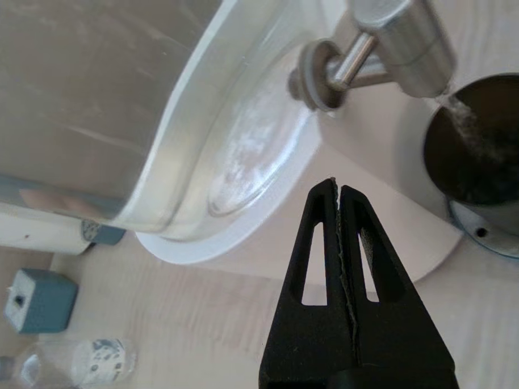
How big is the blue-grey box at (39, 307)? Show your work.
True span ≈ 13.8 cm
Opposite edges: (33, 333), (48, 270)
Span in the image = √((48 − 33)² + (333 − 270)²) = 65 px
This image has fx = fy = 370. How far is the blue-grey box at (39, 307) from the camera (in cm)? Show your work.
Depth = focal length × true span ÷ span in the image = 370 × 13.8 ÷ 65 = 78.6 cm
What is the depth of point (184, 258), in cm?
20.5
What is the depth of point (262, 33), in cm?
17.4
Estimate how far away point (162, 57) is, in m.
0.146
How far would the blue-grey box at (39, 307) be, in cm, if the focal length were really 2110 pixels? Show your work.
Depth = focal length × true span ÷ span in the image = 2110 × 13.8 ÷ 65 = 448.0 cm
